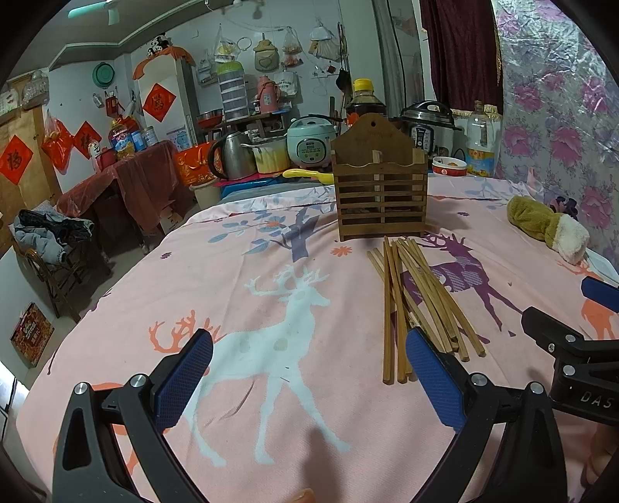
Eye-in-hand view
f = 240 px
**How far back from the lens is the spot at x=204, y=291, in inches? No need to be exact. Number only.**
11

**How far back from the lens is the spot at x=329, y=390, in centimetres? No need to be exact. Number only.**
16

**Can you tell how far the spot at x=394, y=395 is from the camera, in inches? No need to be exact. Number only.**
6

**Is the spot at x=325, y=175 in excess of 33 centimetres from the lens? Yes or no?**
Yes

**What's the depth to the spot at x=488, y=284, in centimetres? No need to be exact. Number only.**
23

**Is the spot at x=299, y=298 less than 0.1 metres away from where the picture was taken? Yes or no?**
No

